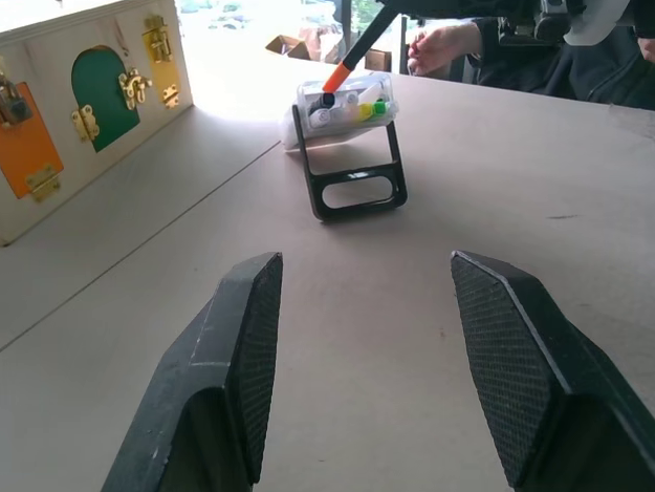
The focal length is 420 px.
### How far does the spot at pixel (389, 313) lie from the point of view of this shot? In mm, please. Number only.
243

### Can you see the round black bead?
nope

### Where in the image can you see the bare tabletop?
(536, 193)

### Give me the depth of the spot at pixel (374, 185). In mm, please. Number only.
329

